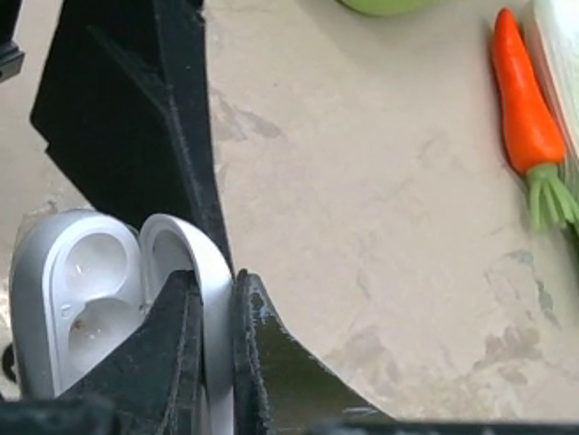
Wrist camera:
Q1. Estimate the true distance between pixel (x=30, y=42) and pixel (x=69, y=262).
(A) 32.3 cm
(B) 45.7 cm
A1. (A)

Q2. Depth of pixel (x=30, y=42) from the viewer?
(A) 23.2 cm
(B) 41.5 cm
(C) 13.0 cm
A2. (B)

Q3. How far into the scene is pixel (x=325, y=295), counting from the camera?
(A) 47.6 cm
(B) 22.3 cm
A3. (A)

Q4. Check whether the distance from the camera to pixel (x=413, y=78) exceeds 100 cm.
(A) Yes
(B) No
A4. (B)

Q5. the camera and pixel (x=267, y=330) more than 5 cm apart?
(A) No
(B) Yes
A5. (B)

Q6. Need to know the nearer one: pixel (x=504, y=293) or pixel (x=69, y=262).
(A) pixel (x=504, y=293)
(B) pixel (x=69, y=262)
A6. (B)

Q7. Please report the distance between the lens and pixel (x=378, y=365).
(A) 48.3 cm
(B) 96.4 cm
A7. (A)

